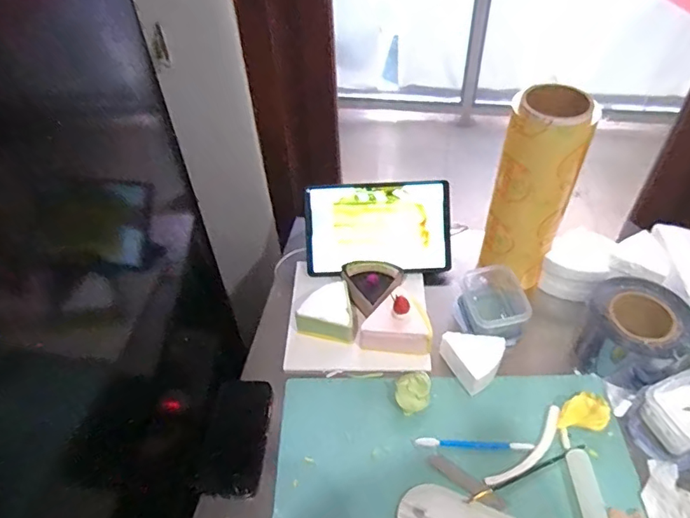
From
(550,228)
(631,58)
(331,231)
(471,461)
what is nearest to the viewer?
(471,461)

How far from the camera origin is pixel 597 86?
2.251 metres

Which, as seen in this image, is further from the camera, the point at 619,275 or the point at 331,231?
the point at 331,231

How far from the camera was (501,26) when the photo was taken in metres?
2.189

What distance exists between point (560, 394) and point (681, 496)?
6.59 inches

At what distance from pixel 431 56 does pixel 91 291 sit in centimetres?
199.1

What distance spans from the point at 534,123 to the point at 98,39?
57.1 centimetres

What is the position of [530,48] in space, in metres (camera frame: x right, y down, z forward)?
(0.823, -0.931, 2.245)

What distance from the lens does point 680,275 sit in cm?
73.6

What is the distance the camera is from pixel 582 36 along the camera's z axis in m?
2.142

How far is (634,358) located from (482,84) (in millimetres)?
1955

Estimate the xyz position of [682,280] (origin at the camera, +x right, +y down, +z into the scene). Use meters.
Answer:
(0.481, 0.030, 0.722)

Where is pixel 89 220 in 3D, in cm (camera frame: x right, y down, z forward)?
(-41.9, -6.3, 83.3)

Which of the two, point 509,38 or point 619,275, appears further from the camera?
point 509,38

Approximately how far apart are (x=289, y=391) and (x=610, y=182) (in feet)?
6.428

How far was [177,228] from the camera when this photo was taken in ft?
2.963

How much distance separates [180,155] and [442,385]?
582 mm

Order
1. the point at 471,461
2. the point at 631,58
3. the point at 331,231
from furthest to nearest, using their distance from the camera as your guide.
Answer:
the point at 631,58, the point at 331,231, the point at 471,461

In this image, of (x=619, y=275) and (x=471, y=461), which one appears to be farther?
(x=619, y=275)

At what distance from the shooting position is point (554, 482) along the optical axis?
610 millimetres

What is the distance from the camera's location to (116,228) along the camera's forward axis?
85.2cm

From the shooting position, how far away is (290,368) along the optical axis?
73.4cm

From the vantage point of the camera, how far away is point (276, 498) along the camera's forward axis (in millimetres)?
613
